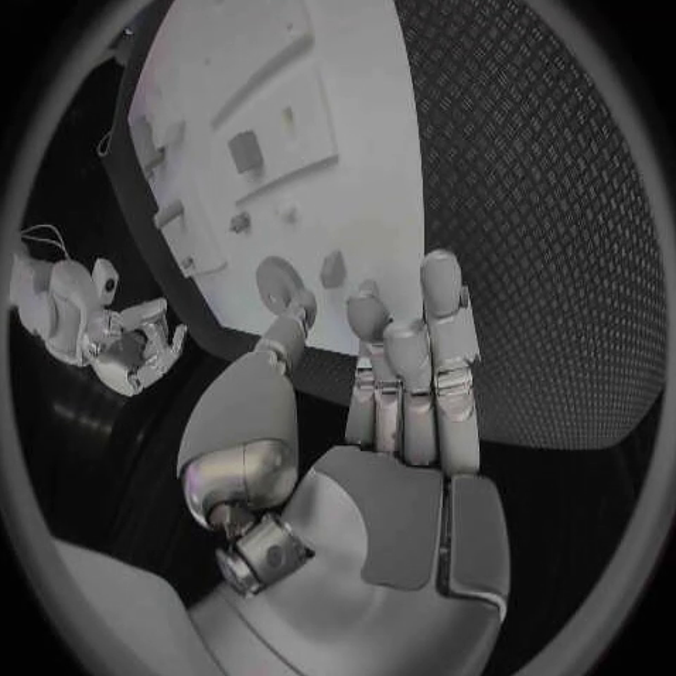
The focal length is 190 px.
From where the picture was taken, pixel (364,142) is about 9.8 centimeters away.
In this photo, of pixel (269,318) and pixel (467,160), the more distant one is pixel (269,318).
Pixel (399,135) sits 8.8 centimeters from the camera.
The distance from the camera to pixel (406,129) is 8.5 centimeters.
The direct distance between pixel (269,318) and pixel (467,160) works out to 25.8 centimeters.
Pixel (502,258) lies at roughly 11.1 centimeters from the camera.
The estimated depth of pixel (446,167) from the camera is 9.8 centimeters.
